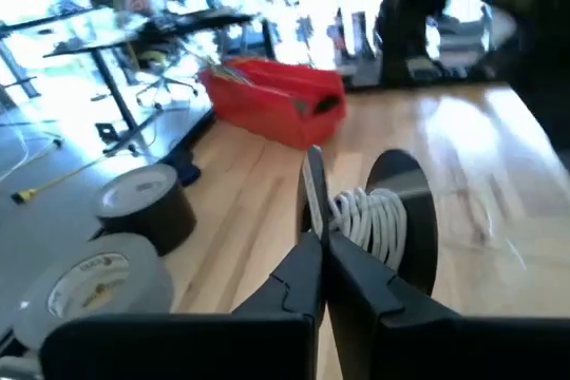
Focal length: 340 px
Hit the spool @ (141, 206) from its left side, as seen in the image: would it move toward the picture's middle?
Answer: yes
Say someone nudges the spool straight toward the middle of the picture. Would it slide right or left?
Answer: right
